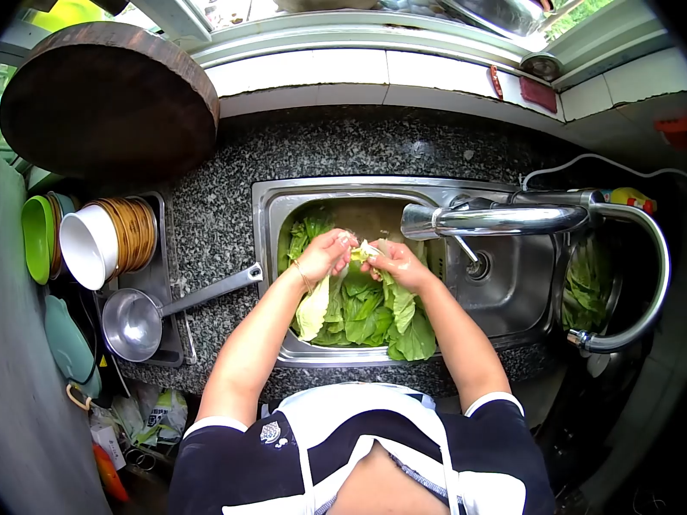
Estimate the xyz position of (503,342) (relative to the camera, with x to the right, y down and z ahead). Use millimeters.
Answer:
(393, 203, 535)

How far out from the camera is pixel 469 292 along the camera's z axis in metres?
0.686

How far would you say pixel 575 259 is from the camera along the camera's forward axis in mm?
429

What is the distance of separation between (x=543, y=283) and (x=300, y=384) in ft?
2.103

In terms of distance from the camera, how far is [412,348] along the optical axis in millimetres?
490

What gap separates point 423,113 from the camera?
0.394m

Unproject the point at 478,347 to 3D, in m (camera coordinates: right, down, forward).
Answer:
(0.204, 0.134, 0.346)

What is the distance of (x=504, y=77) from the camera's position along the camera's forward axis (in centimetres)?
28.3

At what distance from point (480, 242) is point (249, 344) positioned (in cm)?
74.7

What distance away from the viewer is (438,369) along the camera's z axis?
51.4cm

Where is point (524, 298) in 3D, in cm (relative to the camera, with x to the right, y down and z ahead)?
(49.4, 10.6, 59.3)

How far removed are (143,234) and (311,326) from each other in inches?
14.09

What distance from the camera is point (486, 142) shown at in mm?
442

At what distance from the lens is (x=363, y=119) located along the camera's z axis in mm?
433

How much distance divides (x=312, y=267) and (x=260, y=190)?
0.594 ft

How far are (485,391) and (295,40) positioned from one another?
0.579m

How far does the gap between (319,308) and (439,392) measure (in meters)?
0.362

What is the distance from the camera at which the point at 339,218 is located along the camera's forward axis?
0.578 meters
